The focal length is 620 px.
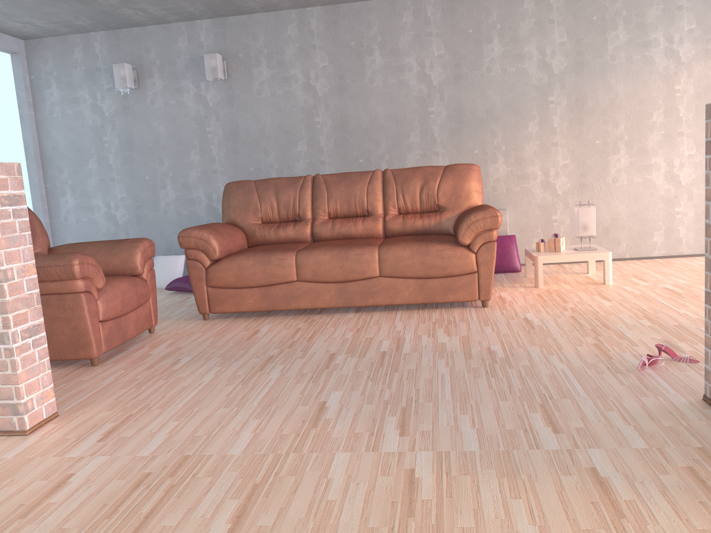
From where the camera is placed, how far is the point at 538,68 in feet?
17.7

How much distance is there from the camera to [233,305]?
4.23 meters

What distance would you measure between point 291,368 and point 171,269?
10.3ft

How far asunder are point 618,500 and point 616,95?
4564 millimetres

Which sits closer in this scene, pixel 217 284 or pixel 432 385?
pixel 432 385

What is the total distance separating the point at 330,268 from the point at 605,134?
2.95 metres

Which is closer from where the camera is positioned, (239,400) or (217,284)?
(239,400)

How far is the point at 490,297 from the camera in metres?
4.01

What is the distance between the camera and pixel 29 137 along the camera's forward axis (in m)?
5.99

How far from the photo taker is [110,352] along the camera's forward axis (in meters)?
3.61

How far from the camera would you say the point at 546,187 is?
554 centimetres

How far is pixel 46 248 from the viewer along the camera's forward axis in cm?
392

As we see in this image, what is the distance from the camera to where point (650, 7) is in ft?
17.1

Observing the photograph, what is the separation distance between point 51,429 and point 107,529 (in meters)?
0.94

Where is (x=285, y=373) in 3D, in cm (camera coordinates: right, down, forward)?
(-33, 51, 295)

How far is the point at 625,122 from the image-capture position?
5381 millimetres

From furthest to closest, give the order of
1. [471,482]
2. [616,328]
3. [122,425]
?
1. [616,328]
2. [122,425]
3. [471,482]

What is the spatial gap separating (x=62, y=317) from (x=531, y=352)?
2416mm

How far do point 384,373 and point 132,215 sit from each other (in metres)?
4.11

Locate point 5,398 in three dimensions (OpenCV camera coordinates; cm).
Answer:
(-136, 51, 239)

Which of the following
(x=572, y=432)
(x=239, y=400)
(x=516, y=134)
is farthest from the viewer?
(x=516, y=134)

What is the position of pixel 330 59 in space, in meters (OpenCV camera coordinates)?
(-0.22, -1.89, 5.62)

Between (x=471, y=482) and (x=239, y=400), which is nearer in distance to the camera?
(x=471, y=482)
